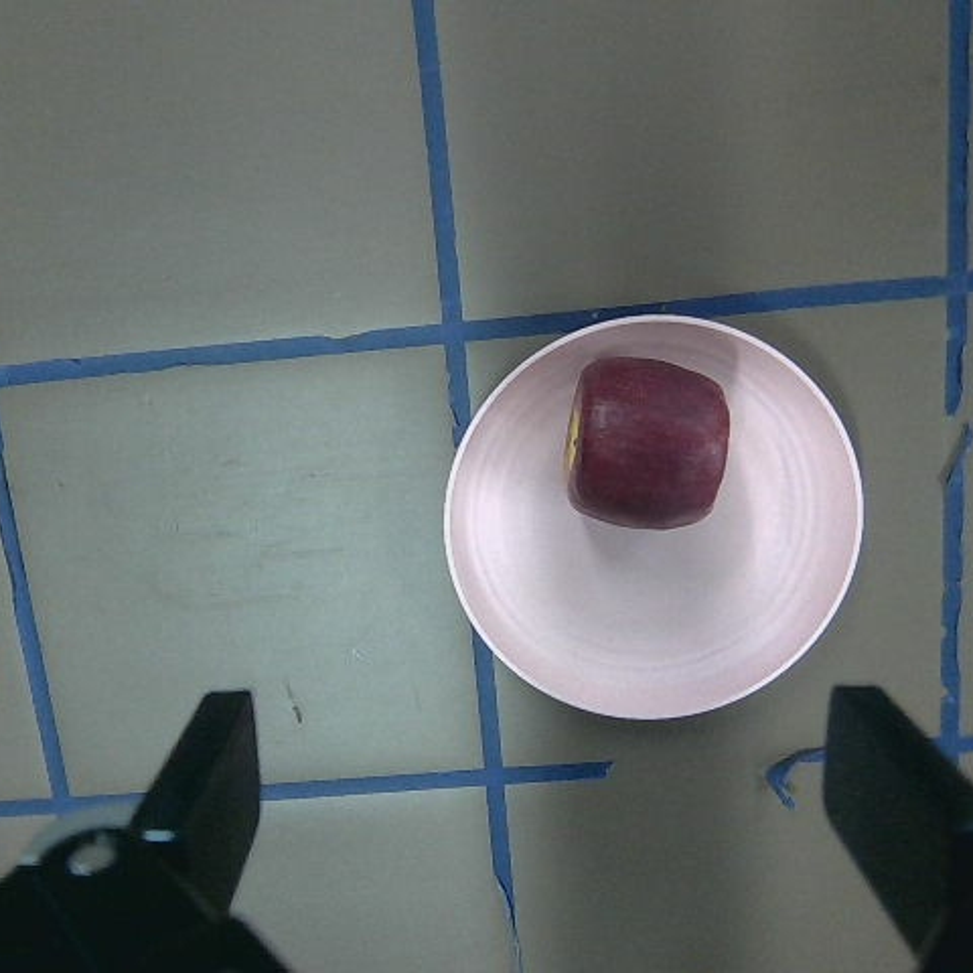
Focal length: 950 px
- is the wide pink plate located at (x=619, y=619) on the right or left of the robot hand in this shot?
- Right
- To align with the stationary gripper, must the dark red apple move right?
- No
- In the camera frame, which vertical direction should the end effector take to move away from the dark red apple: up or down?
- Down
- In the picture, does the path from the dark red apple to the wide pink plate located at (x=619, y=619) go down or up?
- Down
